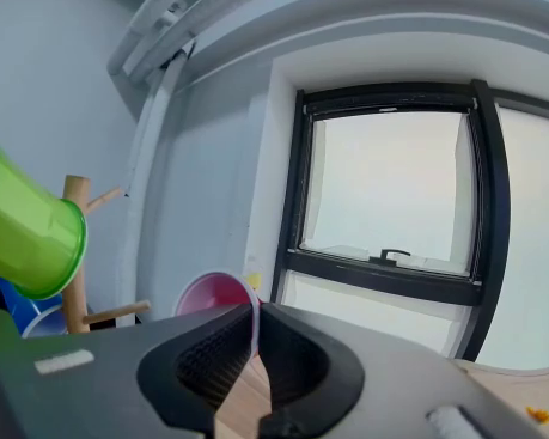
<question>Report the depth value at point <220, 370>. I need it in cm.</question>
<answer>6.9 cm from the camera.</answer>
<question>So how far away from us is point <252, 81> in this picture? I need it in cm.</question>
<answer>That's 71.3 cm.</answer>
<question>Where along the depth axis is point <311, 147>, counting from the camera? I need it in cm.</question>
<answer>90.0 cm from the camera.</answer>
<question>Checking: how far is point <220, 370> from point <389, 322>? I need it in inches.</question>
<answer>Estimated: 34.6 in.</answer>
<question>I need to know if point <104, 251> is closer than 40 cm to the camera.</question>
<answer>no</answer>
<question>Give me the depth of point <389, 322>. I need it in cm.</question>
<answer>Point <389, 322> sits about 66.5 cm away.</answer>
